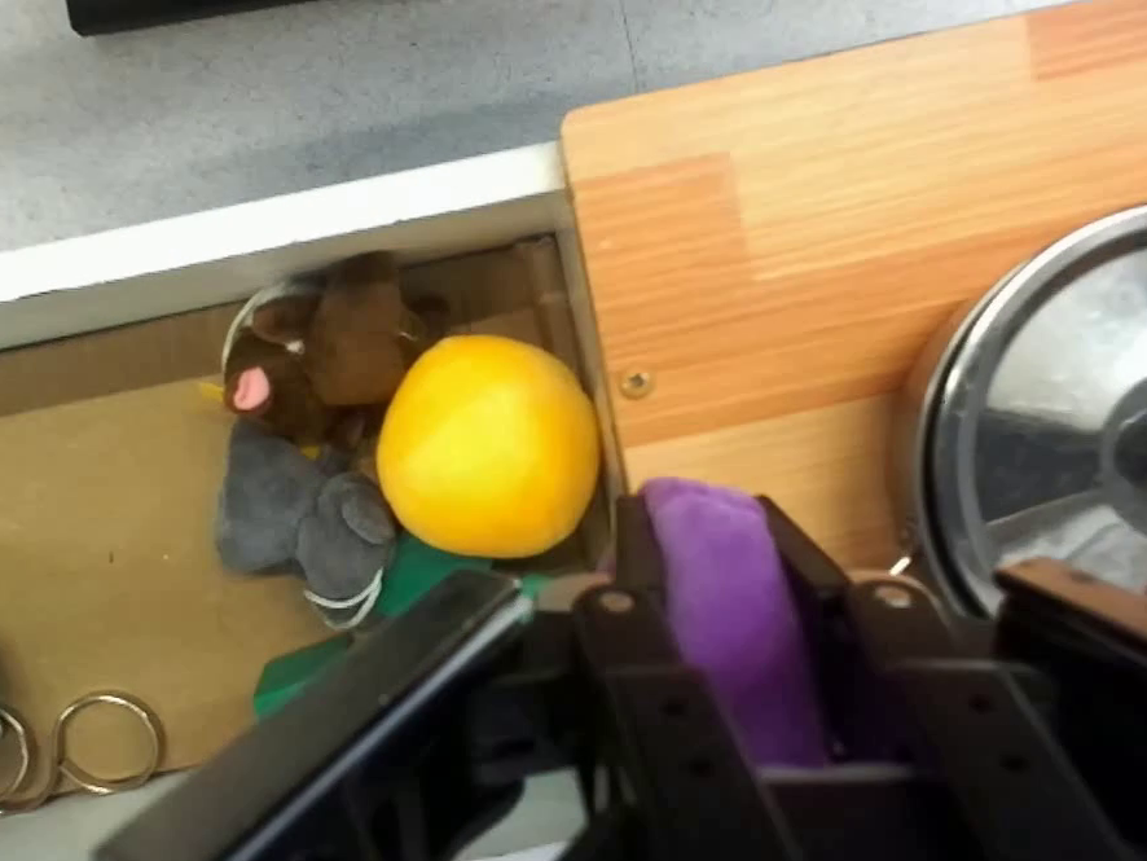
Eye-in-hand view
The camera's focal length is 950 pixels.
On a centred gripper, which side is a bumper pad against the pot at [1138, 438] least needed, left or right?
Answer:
left
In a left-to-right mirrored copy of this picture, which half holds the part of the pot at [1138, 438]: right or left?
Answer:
left
